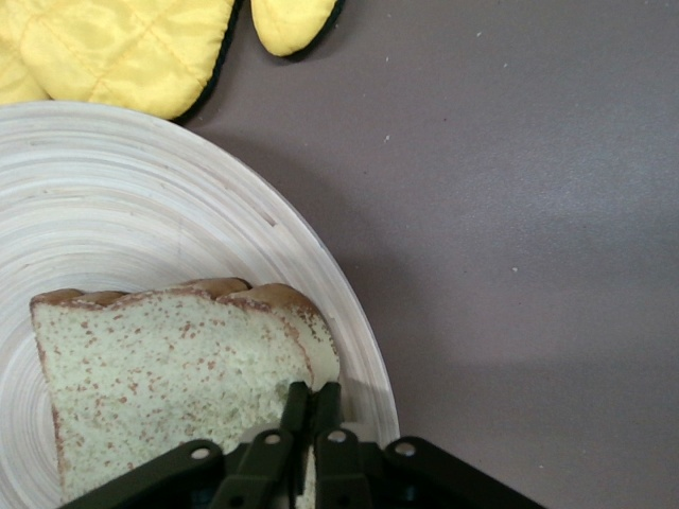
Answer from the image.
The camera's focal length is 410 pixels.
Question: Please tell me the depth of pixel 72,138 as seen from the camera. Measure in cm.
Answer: 17.2 centimetres

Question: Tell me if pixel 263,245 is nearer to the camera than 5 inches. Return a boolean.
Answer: false

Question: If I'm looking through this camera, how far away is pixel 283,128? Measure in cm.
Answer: 19.4 centimetres

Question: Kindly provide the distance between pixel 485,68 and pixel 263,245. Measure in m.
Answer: 0.125 metres

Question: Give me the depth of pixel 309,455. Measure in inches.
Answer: 5.4 inches

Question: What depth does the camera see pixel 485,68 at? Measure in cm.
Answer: 18.1 centimetres

